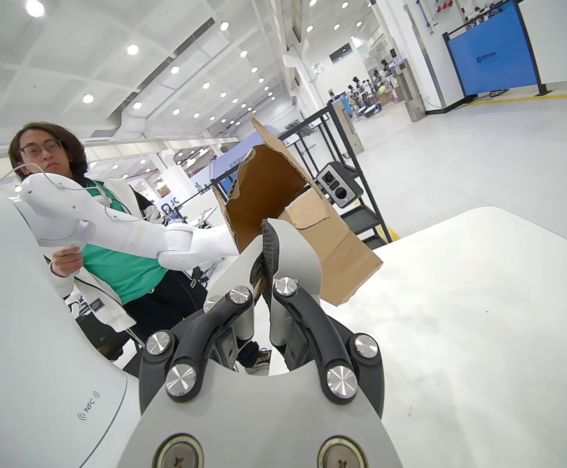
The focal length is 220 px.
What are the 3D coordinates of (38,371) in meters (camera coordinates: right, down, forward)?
(-0.296, 0.168, 0.222)

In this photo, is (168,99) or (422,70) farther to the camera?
(168,99)

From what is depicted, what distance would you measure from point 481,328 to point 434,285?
0.113 metres

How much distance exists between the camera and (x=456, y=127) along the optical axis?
9.659ft

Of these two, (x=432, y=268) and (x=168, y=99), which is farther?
(x=168, y=99)

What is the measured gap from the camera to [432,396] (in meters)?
0.289

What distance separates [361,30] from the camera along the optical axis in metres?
5.004

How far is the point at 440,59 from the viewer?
11.130 feet

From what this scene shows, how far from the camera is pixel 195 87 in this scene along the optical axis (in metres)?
4.776

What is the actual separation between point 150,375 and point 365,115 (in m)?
6.313

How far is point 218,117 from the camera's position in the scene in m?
5.639

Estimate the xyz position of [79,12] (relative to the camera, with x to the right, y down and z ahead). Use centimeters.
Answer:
(-221.2, -245.3, 197.7)

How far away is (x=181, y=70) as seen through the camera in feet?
13.356

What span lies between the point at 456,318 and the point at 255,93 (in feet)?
21.358

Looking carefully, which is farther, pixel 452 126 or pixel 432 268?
pixel 452 126

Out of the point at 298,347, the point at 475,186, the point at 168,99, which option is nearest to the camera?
the point at 298,347

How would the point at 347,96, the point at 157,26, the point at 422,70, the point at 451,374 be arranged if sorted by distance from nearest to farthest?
1. the point at 451,374
2. the point at 157,26
3. the point at 422,70
4. the point at 347,96

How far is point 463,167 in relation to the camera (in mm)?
2061

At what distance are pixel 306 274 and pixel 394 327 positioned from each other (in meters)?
0.385

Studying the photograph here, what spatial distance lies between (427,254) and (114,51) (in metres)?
4.402

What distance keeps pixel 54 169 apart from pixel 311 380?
1022mm

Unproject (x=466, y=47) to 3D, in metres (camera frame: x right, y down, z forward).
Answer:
(2.632, -2.663, 3.005)

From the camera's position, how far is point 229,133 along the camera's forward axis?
218.51 inches
